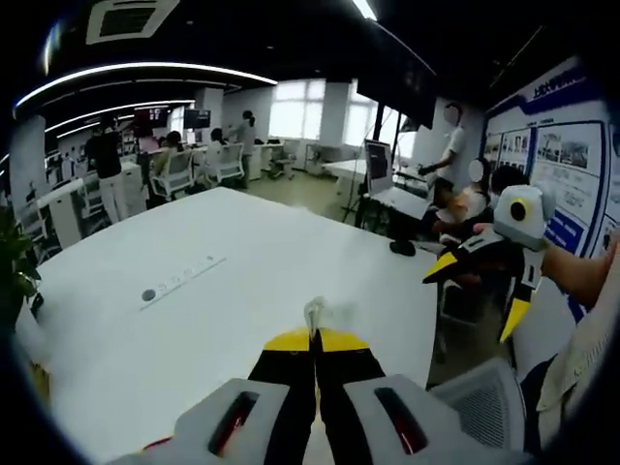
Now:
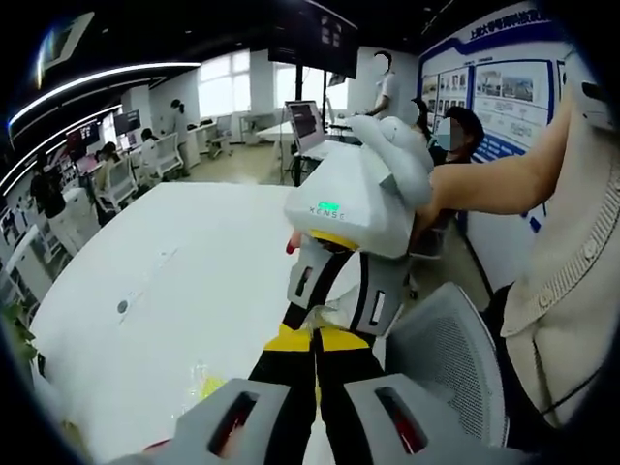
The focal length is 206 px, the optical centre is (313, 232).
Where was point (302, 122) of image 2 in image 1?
[376, 164]
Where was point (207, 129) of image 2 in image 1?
[273, 148]
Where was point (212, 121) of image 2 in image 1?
[279, 142]
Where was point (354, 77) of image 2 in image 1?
[429, 126]
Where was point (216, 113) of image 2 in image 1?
[284, 135]
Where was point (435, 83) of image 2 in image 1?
[498, 143]
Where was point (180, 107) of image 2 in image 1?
[251, 119]
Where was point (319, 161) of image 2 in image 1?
[388, 207]
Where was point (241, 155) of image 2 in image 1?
[302, 182]
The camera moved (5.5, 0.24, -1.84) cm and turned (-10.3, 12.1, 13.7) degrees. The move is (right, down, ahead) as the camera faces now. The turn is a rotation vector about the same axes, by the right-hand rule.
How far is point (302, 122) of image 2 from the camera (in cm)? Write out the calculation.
In image 1: (376, 164)
Lens distortion: too large to triangulate
Estimated depth ≈ 84.4 cm
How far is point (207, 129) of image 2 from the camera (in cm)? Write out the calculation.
In image 1: (273, 148)
Lens distortion: too large to triangulate
Estimated depth ≈ 384.3 cm
